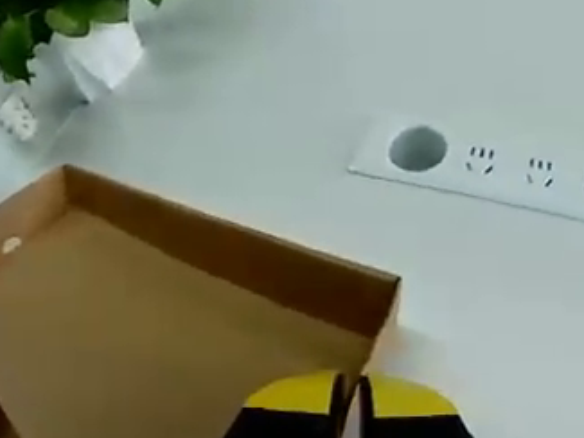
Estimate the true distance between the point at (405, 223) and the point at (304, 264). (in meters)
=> 0.082
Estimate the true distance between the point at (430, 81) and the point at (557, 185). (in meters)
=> 0.141
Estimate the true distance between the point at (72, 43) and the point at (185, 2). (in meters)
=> 0.280
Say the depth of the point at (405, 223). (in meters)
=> 0.227
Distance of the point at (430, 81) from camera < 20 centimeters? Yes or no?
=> no
